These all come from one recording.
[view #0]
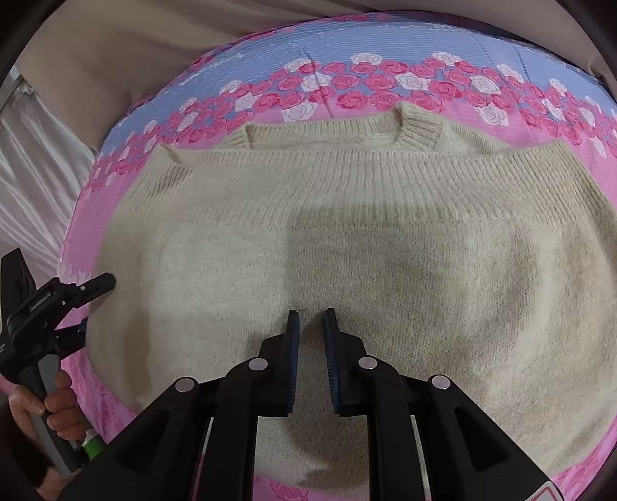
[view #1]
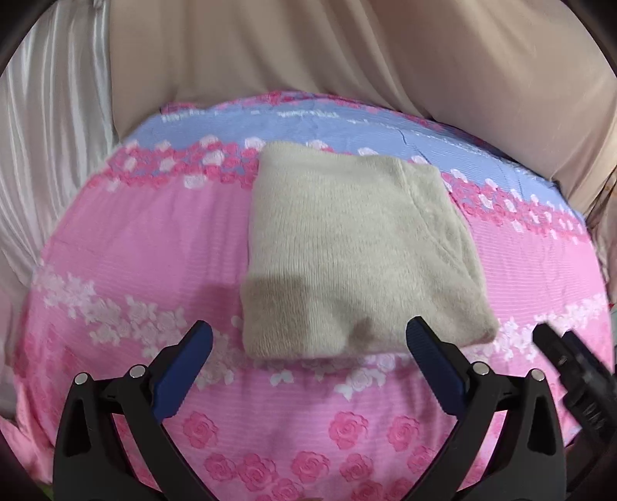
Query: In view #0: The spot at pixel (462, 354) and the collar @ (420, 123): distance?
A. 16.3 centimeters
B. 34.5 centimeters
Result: A
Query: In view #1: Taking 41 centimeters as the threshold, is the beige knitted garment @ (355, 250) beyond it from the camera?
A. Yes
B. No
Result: B
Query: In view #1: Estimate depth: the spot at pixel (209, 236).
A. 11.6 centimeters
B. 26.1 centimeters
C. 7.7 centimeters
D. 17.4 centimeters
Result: B
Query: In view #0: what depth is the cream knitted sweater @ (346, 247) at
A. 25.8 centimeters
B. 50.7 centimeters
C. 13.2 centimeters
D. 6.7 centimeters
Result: C
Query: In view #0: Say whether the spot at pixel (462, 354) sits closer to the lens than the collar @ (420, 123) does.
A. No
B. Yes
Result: B
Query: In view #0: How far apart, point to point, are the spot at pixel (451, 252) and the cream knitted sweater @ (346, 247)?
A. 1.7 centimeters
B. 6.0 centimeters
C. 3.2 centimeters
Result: B
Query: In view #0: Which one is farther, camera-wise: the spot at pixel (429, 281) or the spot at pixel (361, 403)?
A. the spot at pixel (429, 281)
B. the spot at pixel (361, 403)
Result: A
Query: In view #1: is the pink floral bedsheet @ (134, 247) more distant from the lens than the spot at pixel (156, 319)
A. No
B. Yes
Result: B
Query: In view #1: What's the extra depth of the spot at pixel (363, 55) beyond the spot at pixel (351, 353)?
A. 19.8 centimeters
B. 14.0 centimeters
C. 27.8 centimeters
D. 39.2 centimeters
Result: A
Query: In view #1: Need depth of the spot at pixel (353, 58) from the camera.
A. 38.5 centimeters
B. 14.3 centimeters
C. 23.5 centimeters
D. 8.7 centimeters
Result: A
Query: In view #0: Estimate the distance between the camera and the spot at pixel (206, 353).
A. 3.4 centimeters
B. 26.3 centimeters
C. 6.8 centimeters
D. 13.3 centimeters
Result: D
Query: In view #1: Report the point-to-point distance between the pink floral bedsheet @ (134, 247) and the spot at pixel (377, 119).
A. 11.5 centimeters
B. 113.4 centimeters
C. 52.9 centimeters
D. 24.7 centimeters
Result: C
